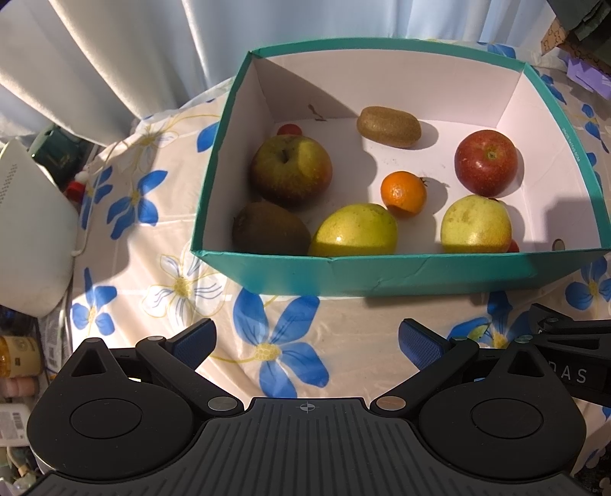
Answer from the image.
distance camera point [111, 238]
In mm, please. Answer in JSON. Answer: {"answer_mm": 295}
how far is it the mandarin near [403, 190] to the red apple near [488, 162]
In mm, please. Answer in JSON. Answer: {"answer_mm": 89}
Estimate the camera's range to the dark kiwi near [271, 228]. In mm, please. Answer in JSON. Answer: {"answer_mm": 197}
What's the distance to the yellow-green pear near [354, 234] from the camera position (mm)? Answer in JSON. Answer: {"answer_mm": 188}
What's the depth of the flowered tablecloth near [343, 325] in this frame (mm)? Answer in JSON. Answer: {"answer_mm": 226}
Is the camera more than 100 mm away from point [407, 52]? Answer in JSON. Answer: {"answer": true}
checking depth order, the red apple near [488, 162] or the brown kiwi near [389, 126] nearer the camera? Answer in JSON. Answer: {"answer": "red apple"}
